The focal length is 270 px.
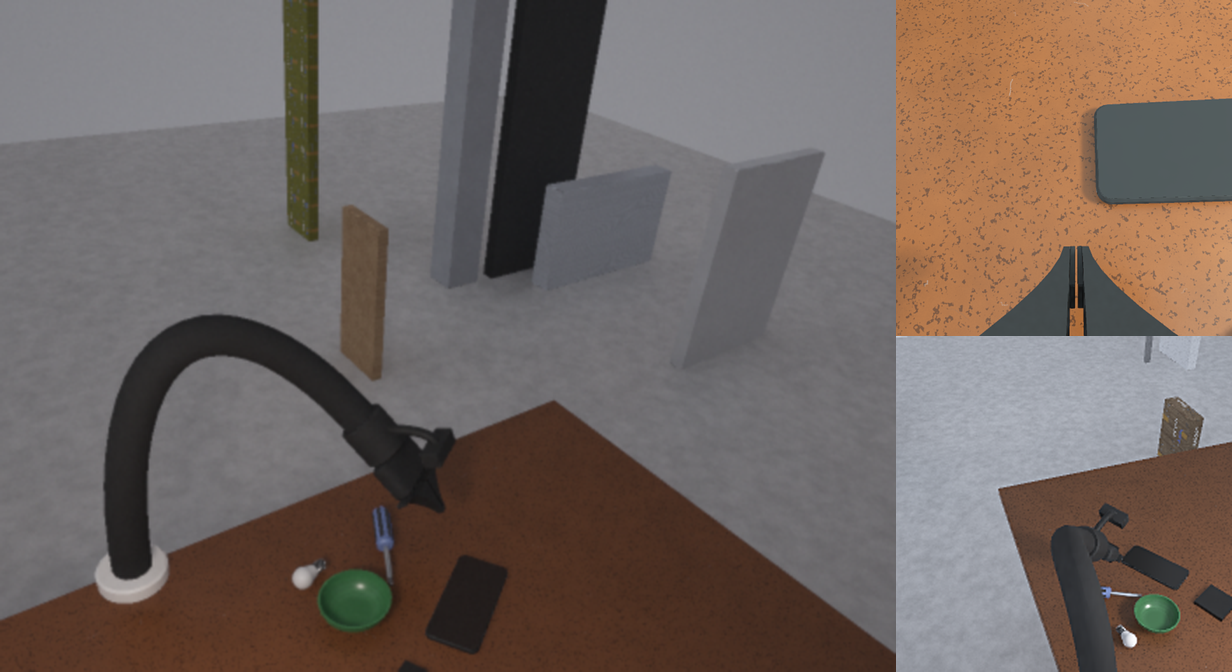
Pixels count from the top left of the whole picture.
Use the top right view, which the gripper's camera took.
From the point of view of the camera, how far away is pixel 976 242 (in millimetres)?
177

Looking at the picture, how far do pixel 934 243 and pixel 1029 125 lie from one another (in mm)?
102

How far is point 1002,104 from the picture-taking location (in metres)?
0.215

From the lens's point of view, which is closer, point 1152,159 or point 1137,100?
point 1152,159

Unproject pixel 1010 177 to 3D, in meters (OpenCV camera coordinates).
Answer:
(-0.036, 0.007, 0.191)

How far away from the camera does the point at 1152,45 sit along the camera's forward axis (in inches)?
8.60

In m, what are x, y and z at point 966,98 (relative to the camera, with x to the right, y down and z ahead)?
(-0.077, -0.056, 0.222)

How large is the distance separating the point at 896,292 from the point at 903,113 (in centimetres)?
13.2

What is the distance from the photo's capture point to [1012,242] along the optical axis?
17.3 centimetres

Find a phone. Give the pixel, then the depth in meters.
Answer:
(1202, 151), 0.170 meters

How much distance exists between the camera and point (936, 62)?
241mm

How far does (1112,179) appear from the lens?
171mm

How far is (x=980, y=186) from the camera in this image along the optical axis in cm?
19.1

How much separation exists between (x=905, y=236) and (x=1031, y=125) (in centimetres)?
11.2

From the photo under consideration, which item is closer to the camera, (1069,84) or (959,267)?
(959,267)

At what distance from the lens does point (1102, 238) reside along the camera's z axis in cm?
16.6

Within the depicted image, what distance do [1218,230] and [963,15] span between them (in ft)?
0.917
